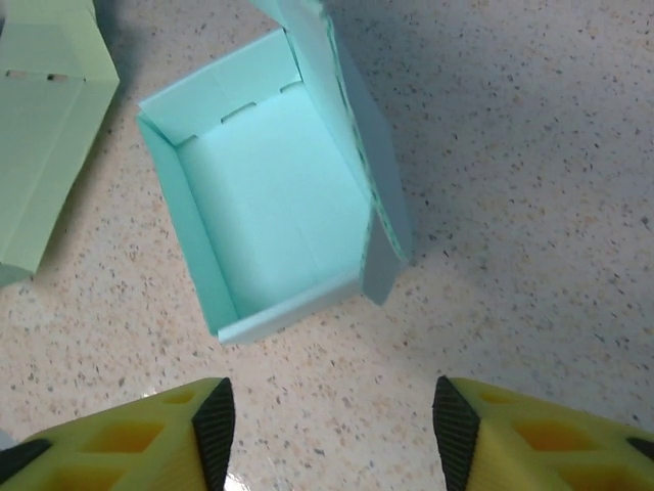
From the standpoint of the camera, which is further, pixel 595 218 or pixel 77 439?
pixel 595 218

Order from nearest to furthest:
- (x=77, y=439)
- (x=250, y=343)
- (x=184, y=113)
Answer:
(x=77, y=439) < (x=250, y=343) < (x=184, y=113)

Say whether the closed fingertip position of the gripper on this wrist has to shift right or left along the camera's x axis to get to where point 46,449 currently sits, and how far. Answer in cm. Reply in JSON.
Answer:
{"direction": "left", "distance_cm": 4.5}

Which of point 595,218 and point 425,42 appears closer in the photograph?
point 595,218

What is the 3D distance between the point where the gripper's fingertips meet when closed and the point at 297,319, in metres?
0.130

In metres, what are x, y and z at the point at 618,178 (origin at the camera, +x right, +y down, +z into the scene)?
(0.160, -0.039, 0.218)

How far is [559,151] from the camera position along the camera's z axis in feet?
0.748

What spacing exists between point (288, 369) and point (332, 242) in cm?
7.6

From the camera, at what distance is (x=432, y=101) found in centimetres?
25.0

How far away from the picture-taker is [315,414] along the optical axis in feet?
0.698

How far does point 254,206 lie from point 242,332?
9.0cm

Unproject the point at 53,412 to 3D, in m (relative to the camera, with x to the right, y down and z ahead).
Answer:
(-0.166, 0.098, 0.238)

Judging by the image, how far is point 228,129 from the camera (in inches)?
10.58

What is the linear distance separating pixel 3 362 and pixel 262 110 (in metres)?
0.233

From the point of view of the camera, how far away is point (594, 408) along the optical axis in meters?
0.192

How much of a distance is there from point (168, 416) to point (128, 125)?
0.273m

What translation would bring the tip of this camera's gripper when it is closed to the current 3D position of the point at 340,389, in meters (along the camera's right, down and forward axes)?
(0.005, 0.040, 0.121)

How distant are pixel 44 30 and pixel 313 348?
1.082ft

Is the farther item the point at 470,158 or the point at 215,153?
the point at 215,153

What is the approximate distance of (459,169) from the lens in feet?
0.772

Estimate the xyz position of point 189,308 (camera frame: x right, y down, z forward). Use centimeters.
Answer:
(-8.4, 3.5, 24.1)

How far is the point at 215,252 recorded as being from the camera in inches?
9.70

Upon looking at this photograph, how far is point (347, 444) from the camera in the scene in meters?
0.206

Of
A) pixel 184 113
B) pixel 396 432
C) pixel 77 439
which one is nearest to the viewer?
pixel 77 439

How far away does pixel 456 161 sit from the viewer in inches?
9.33

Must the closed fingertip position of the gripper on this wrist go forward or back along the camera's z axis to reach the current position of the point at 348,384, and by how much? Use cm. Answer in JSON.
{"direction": "forward", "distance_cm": 12.1}

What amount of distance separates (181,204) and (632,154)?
0.258m
